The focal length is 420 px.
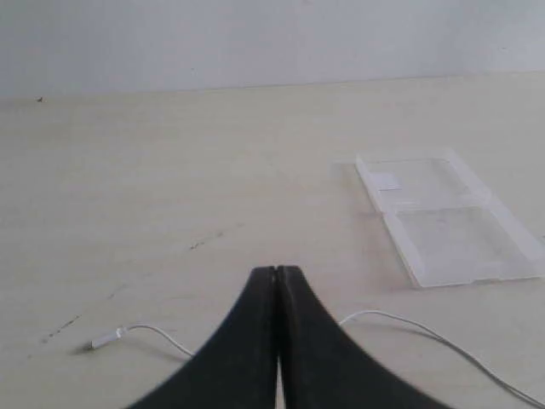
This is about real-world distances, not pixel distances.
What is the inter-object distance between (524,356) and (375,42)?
0.505m

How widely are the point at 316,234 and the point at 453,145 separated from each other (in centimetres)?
24.4

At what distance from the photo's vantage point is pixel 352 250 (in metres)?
0.374

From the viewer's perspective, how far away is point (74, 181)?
0.464 meters

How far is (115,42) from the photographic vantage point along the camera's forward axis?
61.0cm

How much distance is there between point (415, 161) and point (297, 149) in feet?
0.455

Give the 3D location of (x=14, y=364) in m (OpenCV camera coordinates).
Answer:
(-0.175, 0.122, 0.289)

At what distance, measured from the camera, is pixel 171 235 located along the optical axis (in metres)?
0.392

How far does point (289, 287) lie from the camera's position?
10.0 centimetres

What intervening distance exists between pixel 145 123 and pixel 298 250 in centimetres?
31.6

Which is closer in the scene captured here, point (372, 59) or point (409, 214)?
point (409, 214)

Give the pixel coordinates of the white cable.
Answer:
[410,321]

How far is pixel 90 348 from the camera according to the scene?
0.977ft

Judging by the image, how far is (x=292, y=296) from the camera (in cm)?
9.6

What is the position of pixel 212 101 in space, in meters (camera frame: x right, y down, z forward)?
(-0.088, -0.127, 0.634)

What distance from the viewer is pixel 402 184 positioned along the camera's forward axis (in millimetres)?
454

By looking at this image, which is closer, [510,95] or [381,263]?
[381,263]
